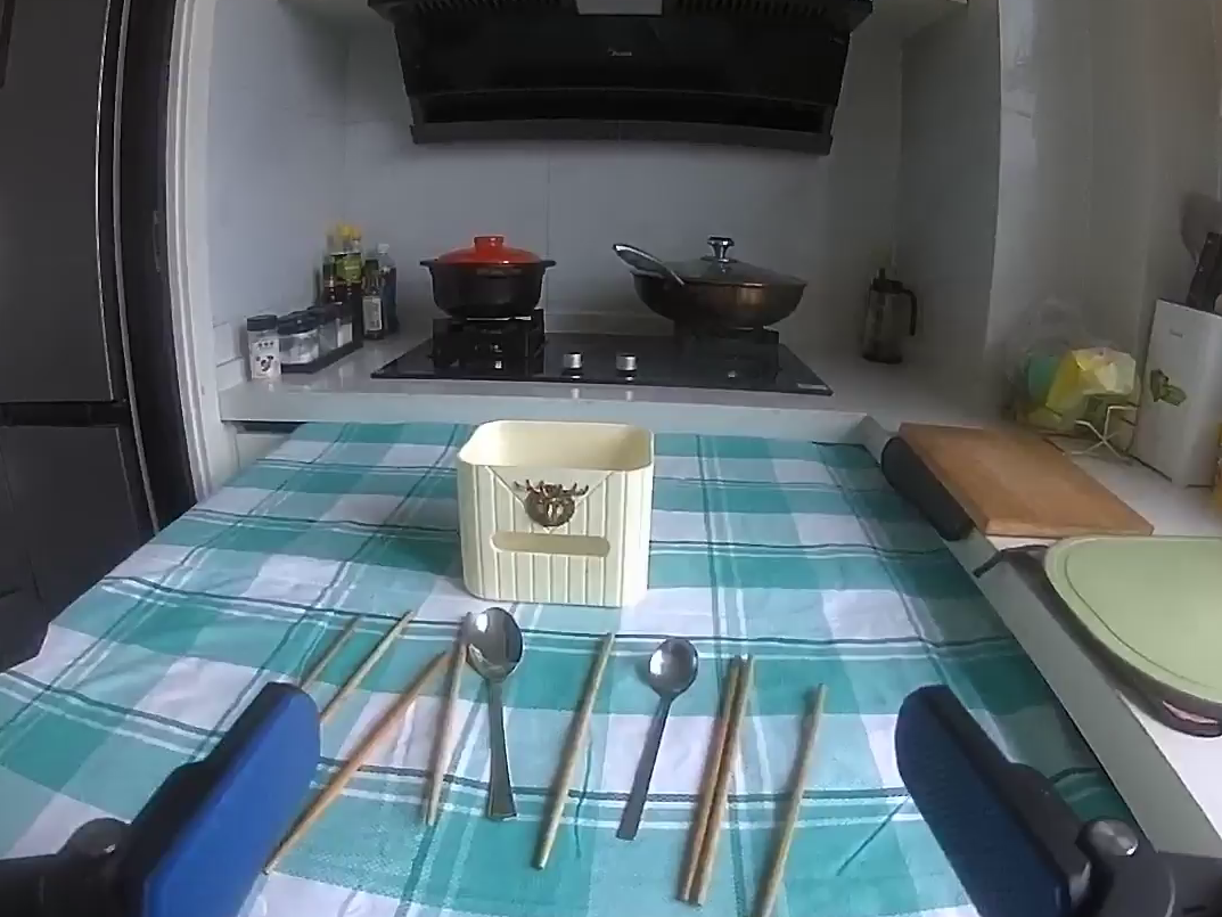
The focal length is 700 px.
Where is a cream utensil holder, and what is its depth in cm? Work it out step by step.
Location: (556, 500)
Opposite edges: (459, 510), (650, 515)
Apparent size = √((650 − 459)² + (515 − 510)²) = 191 px
Actual size ≈ 15.9 cm
Distance = focal length × actual size ÷ apparent size = 700 × 15.9 ÷ 191 = 58.3 cm
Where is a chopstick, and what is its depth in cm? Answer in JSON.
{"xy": [581, 722], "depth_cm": 44.9}
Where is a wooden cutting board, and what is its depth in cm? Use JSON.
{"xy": [1011, 480], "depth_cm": 68.1}
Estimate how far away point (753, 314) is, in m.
1.165
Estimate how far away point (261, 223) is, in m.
1.117
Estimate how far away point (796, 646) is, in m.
0.543
